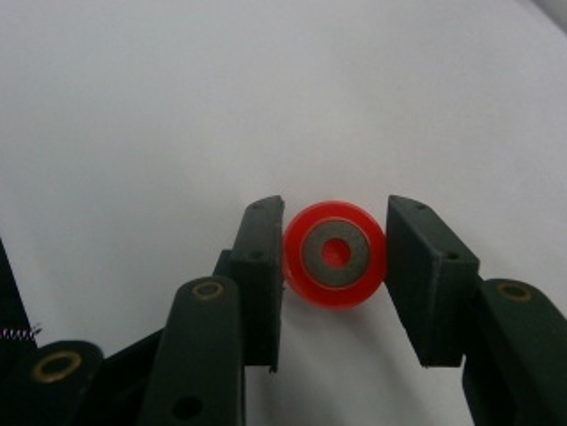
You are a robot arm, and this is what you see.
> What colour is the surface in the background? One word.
White
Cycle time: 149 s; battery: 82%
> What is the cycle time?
149 s
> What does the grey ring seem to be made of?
The grey ring seems to be made of metal.
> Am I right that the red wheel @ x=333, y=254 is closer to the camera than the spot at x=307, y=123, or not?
Yes
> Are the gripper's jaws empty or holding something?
holding something
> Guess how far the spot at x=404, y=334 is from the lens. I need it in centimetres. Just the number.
12.0
